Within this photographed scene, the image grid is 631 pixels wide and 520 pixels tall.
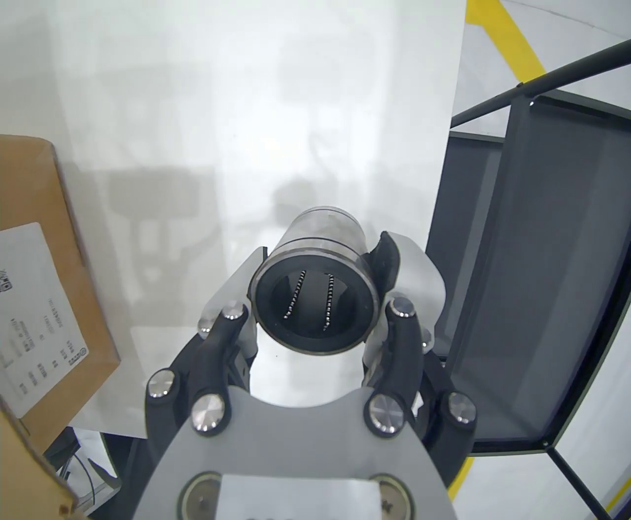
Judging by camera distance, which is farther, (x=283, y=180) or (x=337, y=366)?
(x=337, y=366)

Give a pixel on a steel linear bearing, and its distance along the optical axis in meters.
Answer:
(316, 306), 0.107 meters

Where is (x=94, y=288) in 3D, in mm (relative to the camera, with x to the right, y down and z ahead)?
(-212, 35, 230)

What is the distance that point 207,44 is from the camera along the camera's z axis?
0.539 feet

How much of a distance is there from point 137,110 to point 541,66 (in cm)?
116.0

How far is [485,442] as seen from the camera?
559 mm

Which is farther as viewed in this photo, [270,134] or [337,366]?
[337,366]

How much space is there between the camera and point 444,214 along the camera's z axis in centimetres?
77.4

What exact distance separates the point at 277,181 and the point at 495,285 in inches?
19.29

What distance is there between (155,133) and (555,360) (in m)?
0.84

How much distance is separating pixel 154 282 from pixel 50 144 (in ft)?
0.48

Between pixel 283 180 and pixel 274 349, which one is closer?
pixel 283 180

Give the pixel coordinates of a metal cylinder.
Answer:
(322,231)

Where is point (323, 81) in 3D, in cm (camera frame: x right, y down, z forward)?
(1.3, -12.9, 17.2)

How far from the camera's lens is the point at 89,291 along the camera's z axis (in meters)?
0.23

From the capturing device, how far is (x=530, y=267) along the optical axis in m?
0.44

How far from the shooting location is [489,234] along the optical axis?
426 millimetres

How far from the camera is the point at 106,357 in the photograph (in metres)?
0.24

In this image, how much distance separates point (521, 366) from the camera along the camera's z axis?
0.50 metres
